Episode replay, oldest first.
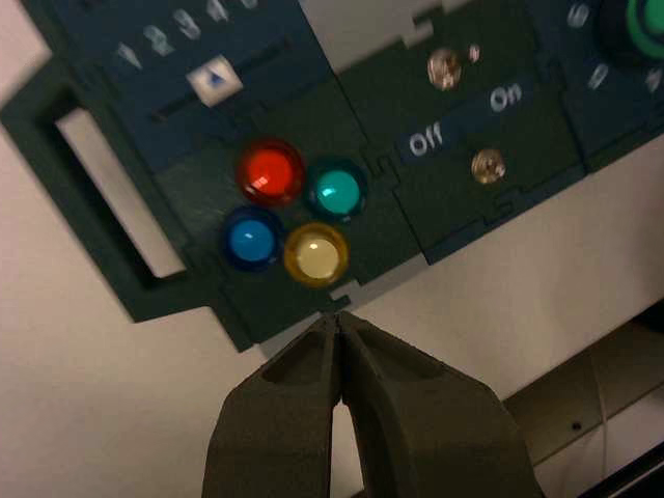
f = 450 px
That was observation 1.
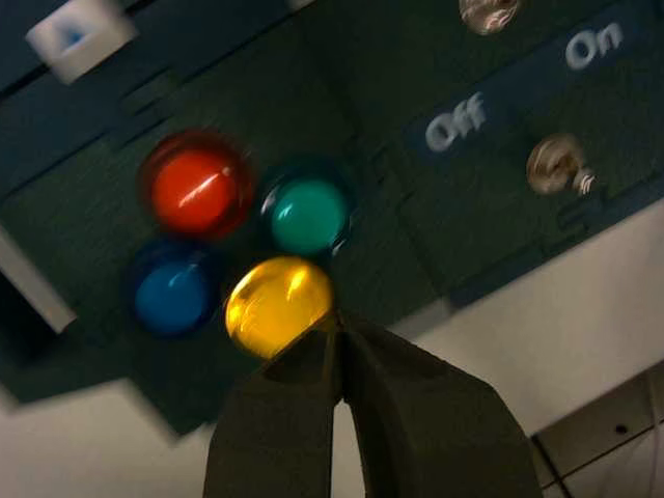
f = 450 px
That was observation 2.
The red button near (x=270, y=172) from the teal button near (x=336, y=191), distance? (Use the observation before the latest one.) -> 0.033m
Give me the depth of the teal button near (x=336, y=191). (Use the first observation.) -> 0.215m
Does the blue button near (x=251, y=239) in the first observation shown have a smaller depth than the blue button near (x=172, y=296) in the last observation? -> No
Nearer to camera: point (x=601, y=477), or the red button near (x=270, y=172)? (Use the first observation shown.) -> The red button near (x=270, y=172)
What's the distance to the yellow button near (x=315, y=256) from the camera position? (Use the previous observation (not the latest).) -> 0.221m
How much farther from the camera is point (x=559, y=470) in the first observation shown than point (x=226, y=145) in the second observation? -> 0.352m
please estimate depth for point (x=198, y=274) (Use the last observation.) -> 0.135m
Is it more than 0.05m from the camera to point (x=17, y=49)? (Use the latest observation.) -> Yes
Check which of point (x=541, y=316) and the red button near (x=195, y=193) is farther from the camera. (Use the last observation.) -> Point (x=541, y=316)
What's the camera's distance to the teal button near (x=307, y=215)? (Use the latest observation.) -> 0.136m
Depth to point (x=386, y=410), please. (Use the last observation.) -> 0.085m
